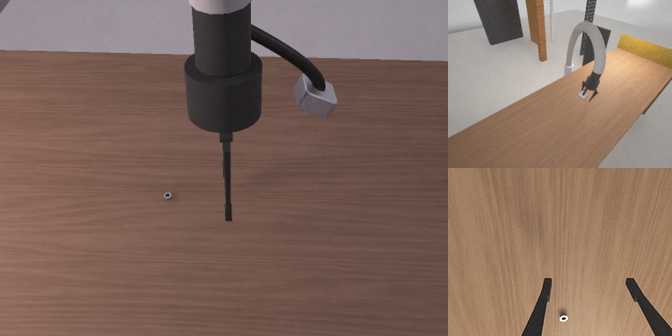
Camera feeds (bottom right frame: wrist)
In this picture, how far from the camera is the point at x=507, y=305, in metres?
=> 0.189 m.
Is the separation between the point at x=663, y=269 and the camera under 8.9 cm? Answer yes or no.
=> No.
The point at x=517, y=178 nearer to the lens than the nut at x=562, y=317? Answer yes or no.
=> Yes.
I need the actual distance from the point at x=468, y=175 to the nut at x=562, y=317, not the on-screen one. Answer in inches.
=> 7.4 in.
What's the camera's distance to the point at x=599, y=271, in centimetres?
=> 18.0 cm.
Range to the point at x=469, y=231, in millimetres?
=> 145 mm.
